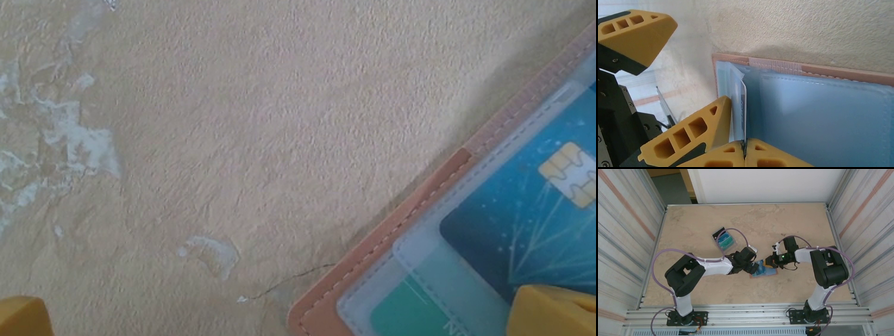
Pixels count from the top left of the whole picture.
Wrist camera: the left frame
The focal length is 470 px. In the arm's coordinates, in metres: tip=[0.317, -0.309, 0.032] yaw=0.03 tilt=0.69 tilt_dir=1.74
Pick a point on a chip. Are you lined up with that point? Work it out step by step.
Chip: at (578, 175)
Going straight down, the gripper lands at: (282, 302)
Gap right in the image ~ 0.062 m
Gap up in the image ~ 0.027 m
Image right, in the arm's axes = (cos(yaw), sin(yaw)) = (cos(0.03), sin(0.03)) = (1.000, 0.030)
Image up, in the arm's axes = (-sin(yaw), cos(yaw)) = (-0.030, 1.000)
Move = gap right * image right + gap up * image up = 0.062 * (1.000, 0.030) + 0.027 * (-0.030, 1.000) = (0.061, 0.029) m
Goal = tip + move = (0.317, -0.309) + (0.061, 0.029) = (0.378, -0.280) m
Distance to move = sqrt(0.061**2 + 0.029**2) = 0.068 m
Lined up (within 0.02 m)? 0.068 >= 0.02, so no
